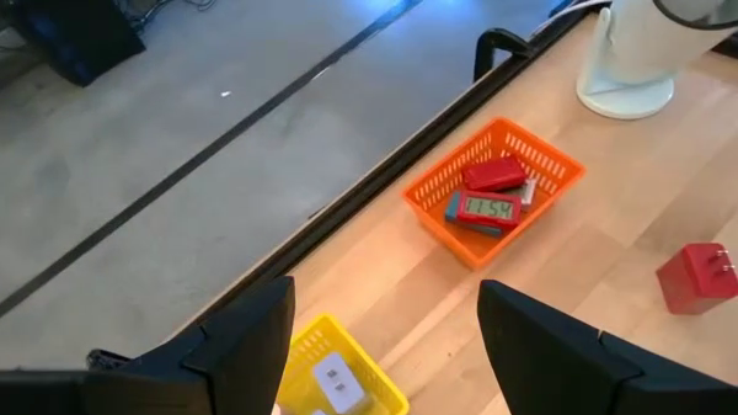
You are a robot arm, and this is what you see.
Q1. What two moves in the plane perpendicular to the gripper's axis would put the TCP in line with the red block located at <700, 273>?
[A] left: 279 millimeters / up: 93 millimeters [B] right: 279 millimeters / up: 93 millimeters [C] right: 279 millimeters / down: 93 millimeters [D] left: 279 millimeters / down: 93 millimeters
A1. C

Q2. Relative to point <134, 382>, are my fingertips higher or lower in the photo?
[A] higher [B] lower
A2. A

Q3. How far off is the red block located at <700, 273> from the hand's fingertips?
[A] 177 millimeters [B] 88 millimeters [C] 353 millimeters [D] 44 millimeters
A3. C

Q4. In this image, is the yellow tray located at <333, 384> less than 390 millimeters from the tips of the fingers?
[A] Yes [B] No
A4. A

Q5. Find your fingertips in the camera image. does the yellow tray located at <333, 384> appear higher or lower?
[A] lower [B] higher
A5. A

